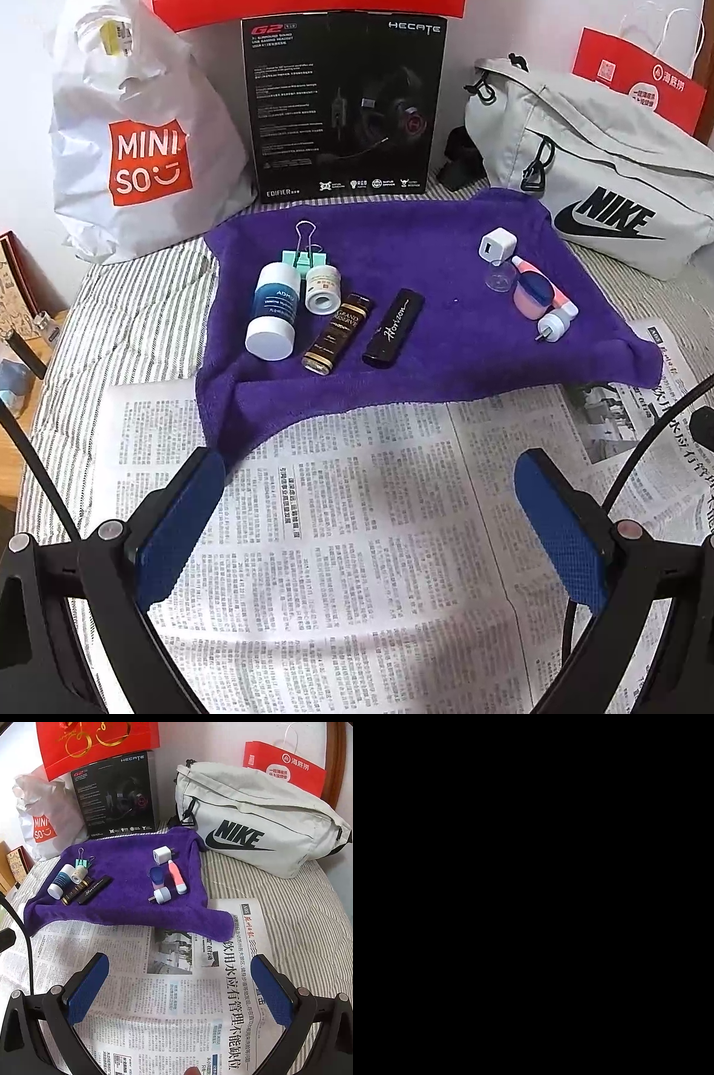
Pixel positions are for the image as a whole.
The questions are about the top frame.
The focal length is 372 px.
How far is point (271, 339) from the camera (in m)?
0.258
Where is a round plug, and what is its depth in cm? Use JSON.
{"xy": [553, 328], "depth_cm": 28.5}
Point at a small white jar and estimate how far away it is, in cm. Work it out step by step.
Pixel: (323, 289)
Edges: (322, 265), (322, 315)
Apparent size = 315 − 265 = 50 px
True size ≈ 4.2 cm
Depth = focal length × true size ÷ apparent size = 372 × 4.2 ÷ 50 = 31.2 cm
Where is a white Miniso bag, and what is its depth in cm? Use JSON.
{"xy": [133, 132], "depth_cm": 24.7}
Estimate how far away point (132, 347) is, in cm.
28.8
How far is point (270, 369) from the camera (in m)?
0.272
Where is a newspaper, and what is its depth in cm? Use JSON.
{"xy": [351, 532], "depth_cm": 20.6}
